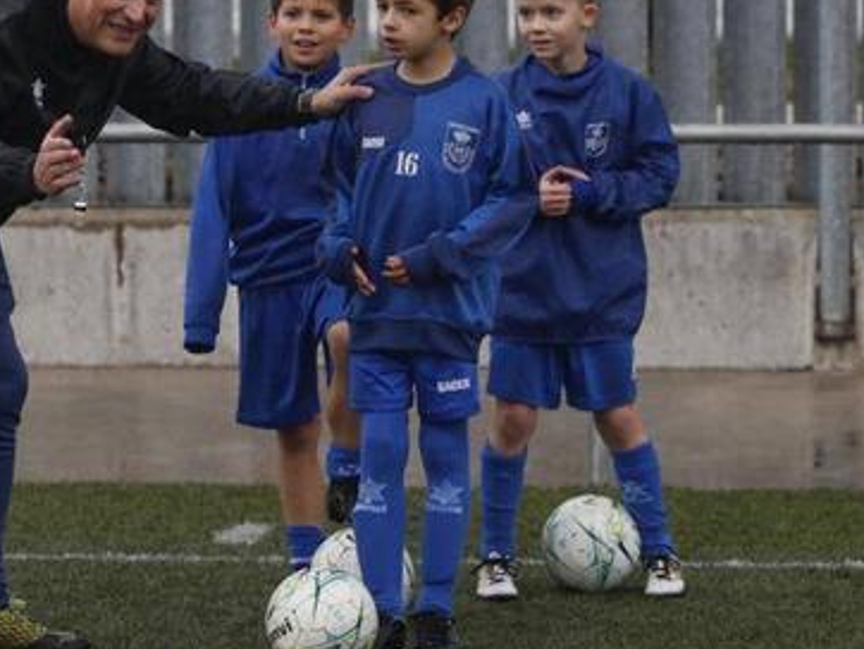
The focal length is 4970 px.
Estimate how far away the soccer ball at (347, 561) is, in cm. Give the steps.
Edge pixels: (321, 543), (415, 580)
Actual size ≈ 24.5 cm
Apparent size = √((415 - 321)² + (580 - 543)²) = 101 px
Distance from the camera = focal length · actual size / apparent size = 4970 · 24.5 / 101 = 1205.6 cm
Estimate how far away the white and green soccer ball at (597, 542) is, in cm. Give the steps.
Edge pixels: (541, 541), (640, 541)
Actual size ≈ 25.5 cm
Apparent size = 640 - 541 = 99 px
Distance from the camera = focal length · actual size / apparent size = 4970 · 25.5 / 99 = 1280.2 cm
